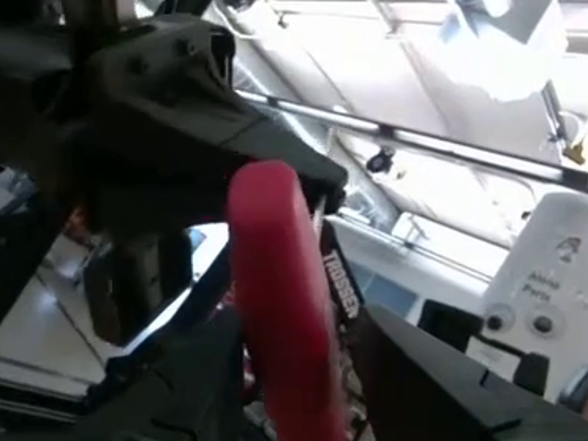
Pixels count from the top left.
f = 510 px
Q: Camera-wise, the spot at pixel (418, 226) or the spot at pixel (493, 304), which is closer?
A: The spot at pixel (493, 304)
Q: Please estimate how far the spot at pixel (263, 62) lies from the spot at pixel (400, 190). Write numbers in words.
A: One hundred sixty centimetres
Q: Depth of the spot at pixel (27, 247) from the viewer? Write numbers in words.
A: Fifty-three centimetres
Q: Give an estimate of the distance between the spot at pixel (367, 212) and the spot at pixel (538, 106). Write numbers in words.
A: One hundred seventy-nine centimetres
